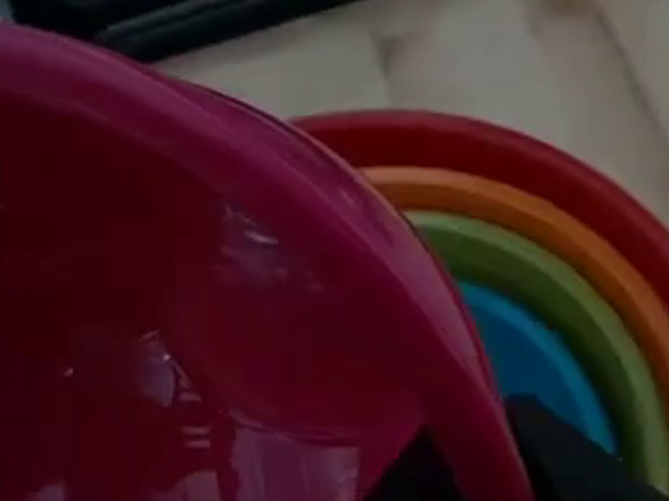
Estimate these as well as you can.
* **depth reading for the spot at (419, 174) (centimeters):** 26.3
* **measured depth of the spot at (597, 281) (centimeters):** 21.8
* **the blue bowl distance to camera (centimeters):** 22.6
